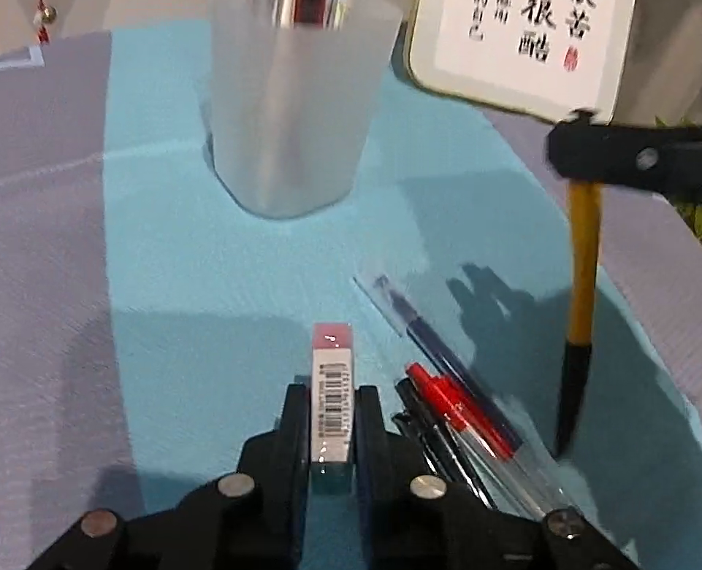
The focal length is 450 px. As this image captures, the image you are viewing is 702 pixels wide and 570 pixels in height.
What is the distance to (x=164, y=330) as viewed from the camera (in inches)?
6.29

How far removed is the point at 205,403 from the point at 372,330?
0.233ft

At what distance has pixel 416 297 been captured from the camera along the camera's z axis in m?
0.19

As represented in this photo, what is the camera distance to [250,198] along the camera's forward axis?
19.8cm

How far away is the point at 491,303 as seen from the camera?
0.20 m

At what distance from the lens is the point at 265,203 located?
197 millimetres

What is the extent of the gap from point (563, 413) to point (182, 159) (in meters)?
0.21

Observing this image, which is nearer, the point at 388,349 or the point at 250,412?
the point at 250,412

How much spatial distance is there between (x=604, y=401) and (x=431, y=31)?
0.27 m

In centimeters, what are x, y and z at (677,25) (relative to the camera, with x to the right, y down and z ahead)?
(58.8, -46.2, 53.8)

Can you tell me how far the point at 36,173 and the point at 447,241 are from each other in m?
0.22

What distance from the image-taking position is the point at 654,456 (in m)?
0.16

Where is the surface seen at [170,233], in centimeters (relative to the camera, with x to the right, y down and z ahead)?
(-8.0, -2.3, 18.8)

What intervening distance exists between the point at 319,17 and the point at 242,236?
0.10 m

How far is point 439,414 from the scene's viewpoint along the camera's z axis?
0.520 ft

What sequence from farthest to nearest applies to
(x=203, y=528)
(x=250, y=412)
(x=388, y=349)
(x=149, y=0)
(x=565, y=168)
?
1. (x=149, y=0)
2. (x=388, y=349)
3. (x=250, y=412)
4. (x=565, y=168)
5. (x=203, y=528)

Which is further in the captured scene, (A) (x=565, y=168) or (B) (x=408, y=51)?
(B) (x=408, y=51)

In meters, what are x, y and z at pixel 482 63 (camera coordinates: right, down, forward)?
(0.100, -0.166, 0.297)

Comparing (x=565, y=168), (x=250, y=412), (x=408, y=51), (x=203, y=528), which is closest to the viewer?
(x=203, y=528)

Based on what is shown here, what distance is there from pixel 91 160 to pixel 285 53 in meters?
0.14

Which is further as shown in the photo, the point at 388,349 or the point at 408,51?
the point at 408,51

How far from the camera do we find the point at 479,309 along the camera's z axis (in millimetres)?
197

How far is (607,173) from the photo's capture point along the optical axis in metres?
0.11
